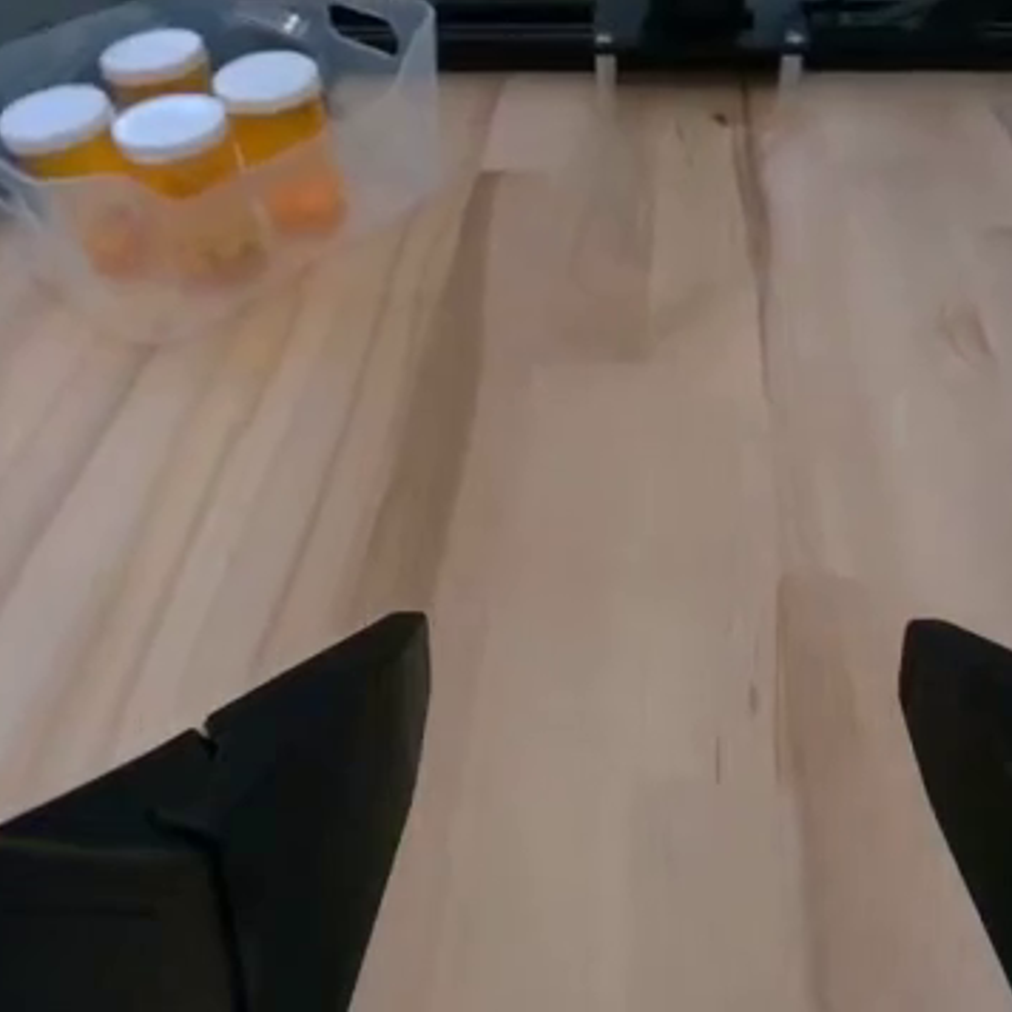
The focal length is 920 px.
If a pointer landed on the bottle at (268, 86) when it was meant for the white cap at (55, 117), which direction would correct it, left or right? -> left
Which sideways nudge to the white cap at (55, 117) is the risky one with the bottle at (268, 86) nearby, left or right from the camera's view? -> right
